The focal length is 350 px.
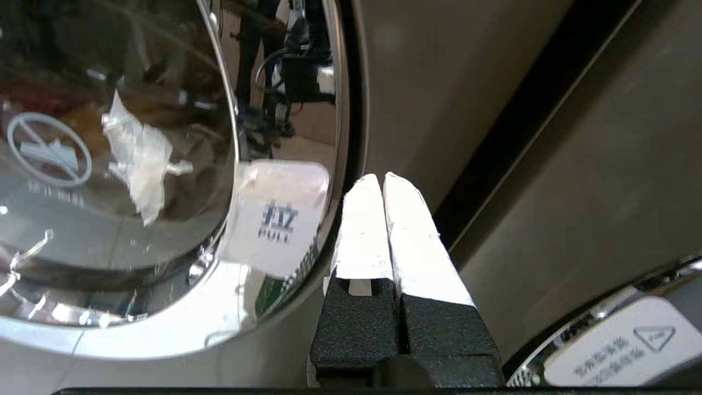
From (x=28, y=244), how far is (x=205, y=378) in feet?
0.68

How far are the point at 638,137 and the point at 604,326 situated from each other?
4.77 inches

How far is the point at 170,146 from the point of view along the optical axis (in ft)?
0.76

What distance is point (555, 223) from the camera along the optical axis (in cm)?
20.0

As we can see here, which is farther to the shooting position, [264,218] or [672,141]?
[264,218]

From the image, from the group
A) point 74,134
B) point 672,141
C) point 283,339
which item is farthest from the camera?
point 283,339

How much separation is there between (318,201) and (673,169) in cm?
19.1

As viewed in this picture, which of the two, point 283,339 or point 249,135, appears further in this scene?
point 283,339

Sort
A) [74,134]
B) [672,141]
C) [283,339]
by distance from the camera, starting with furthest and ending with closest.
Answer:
1. [283,339]
2. [74,134]
3. [672,141]

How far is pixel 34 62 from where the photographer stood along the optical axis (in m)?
0.20

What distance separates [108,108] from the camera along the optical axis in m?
0.22

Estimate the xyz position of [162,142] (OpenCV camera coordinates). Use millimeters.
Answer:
(-123, -36, 230)

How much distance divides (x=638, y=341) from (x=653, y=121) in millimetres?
139

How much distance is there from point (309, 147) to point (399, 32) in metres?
0.08

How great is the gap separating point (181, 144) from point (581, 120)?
231 mm

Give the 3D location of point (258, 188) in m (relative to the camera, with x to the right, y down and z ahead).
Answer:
(-0.062, -0.006, 0.235)

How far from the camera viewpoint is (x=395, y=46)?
18.6 cm

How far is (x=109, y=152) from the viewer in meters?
0.23

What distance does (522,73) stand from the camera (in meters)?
0.20

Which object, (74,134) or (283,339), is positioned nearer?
(74,134)

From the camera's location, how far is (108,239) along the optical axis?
0.28 m

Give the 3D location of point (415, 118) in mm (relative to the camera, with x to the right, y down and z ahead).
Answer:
(37, -47, 209)

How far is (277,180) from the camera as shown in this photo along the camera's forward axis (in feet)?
0.76
